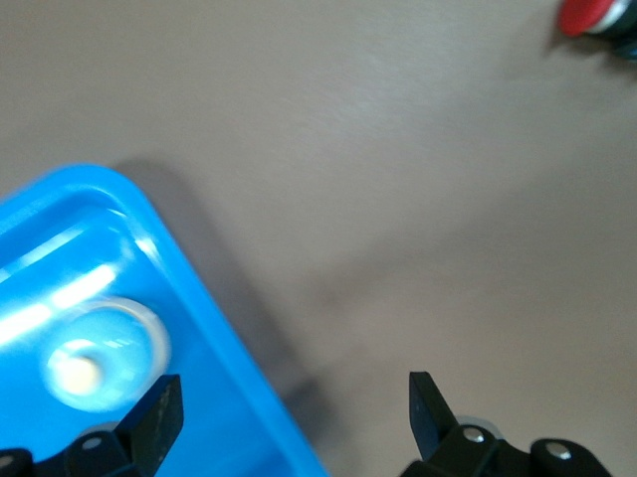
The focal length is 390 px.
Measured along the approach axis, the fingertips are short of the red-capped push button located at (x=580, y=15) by 79 mm.
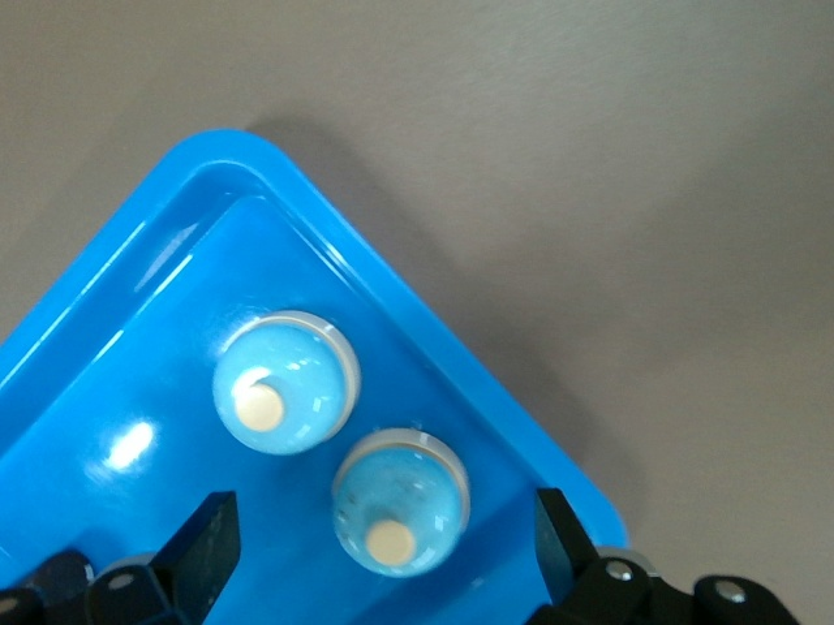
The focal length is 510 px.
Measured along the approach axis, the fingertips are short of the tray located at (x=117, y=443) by 95 mm.
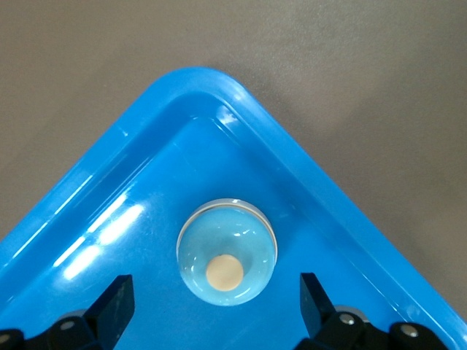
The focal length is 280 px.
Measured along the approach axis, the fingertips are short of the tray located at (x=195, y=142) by 27 mm.
